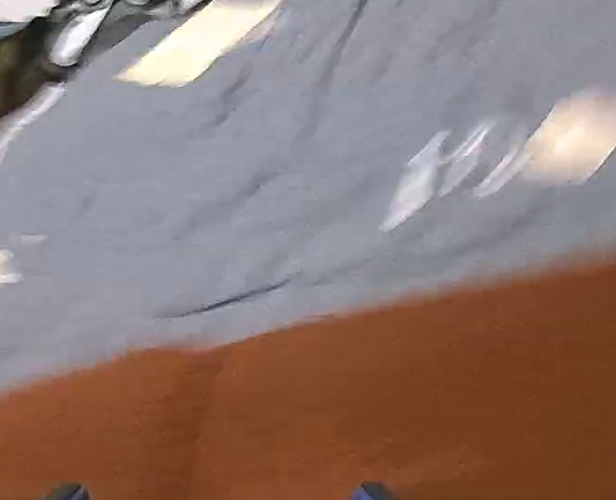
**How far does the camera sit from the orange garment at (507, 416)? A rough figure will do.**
11 inches

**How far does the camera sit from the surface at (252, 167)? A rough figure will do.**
21 inches

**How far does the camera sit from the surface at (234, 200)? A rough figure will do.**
20 inches

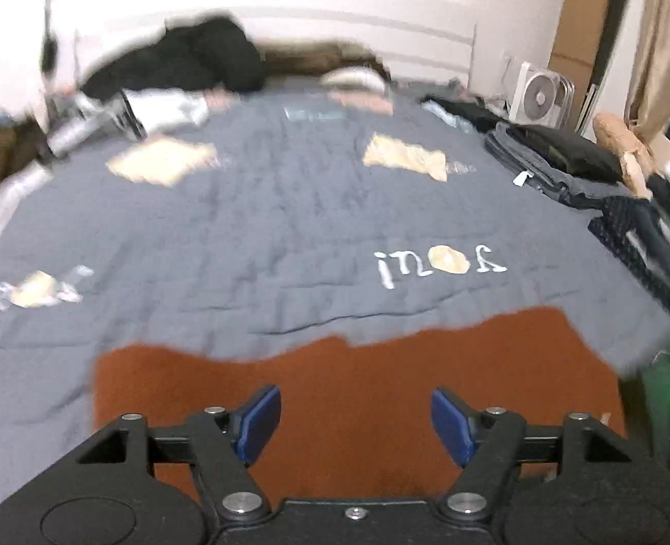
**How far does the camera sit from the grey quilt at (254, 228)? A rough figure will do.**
20 inches

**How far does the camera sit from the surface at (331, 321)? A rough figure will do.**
15 inches

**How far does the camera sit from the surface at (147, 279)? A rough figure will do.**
16 inches

